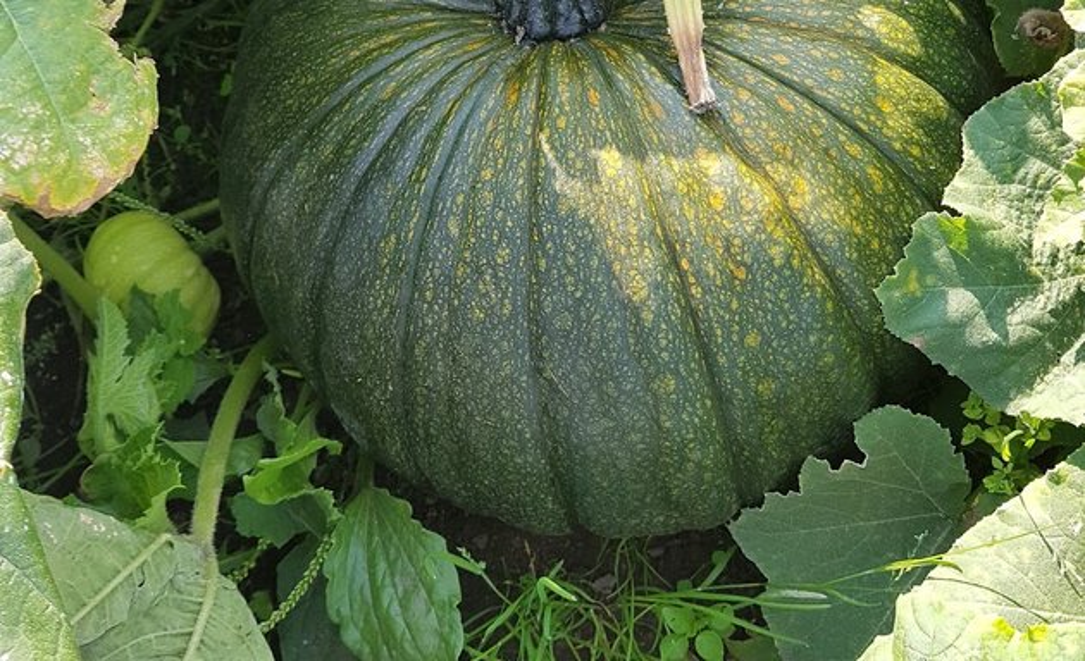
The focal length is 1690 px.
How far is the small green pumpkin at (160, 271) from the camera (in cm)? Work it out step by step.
Edge pixels: (85, 248), (221, 301)
True size ≈ 8.1 cm
Size in pixels = √((221 − 85)² + (301 − 248)²) = 146 px
Depth = focal length × true size ÷ size in pixels = 1690 × 8.1 ÷ 146 = 93.8 cm
